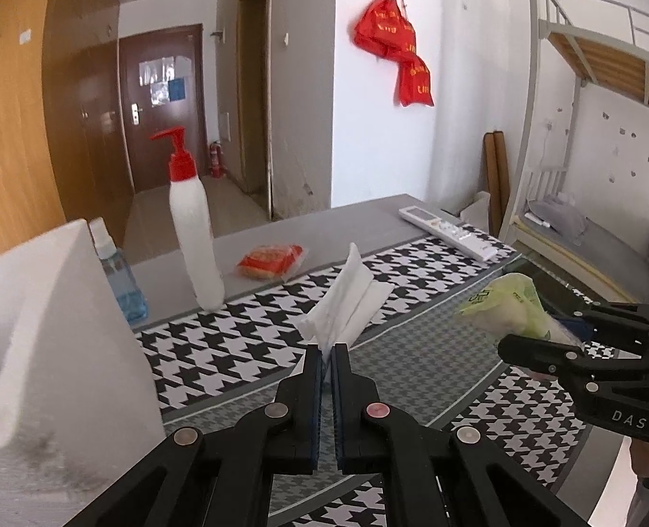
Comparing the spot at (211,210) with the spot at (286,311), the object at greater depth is the spot at (211,210).
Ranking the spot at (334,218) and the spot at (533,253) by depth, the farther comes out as the spot at (533,253).
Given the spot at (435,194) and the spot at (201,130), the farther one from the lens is the spot at (201,130).
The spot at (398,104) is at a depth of 4.4 feet.
